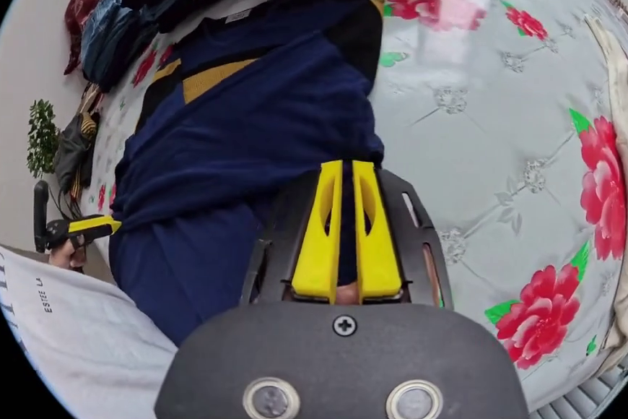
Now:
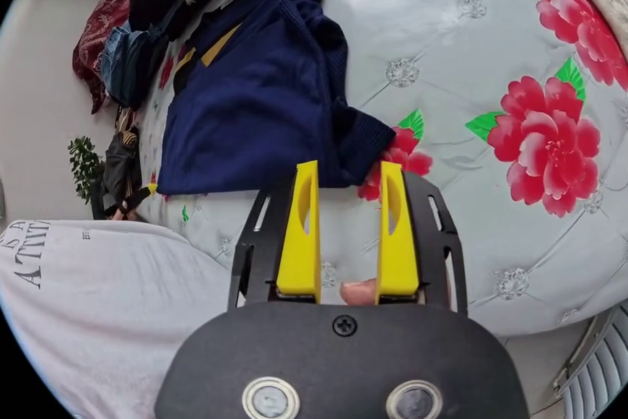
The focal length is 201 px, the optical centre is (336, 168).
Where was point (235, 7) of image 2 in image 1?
[243, 30]
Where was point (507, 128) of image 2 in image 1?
[516, 313]
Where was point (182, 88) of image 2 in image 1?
[152, 110]
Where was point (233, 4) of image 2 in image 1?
[241, 24]
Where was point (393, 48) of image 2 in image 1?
[446, 211]
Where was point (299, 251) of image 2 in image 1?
moved
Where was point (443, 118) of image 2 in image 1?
[469, 303]
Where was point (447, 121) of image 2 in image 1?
[472, 306]
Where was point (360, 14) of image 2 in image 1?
[416, 139]
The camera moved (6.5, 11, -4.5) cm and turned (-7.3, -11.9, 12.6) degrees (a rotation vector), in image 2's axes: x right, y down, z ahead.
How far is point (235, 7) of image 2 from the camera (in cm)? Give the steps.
In image 1: (243, 30)
Lens distortion: too large to triangulate
Estimated depth ≈ 30.5 cm
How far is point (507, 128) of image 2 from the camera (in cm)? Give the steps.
In image 1: (516, 313)
Lens distortion: too large to triangulate
Estimated depth ≈ 12.8 cm
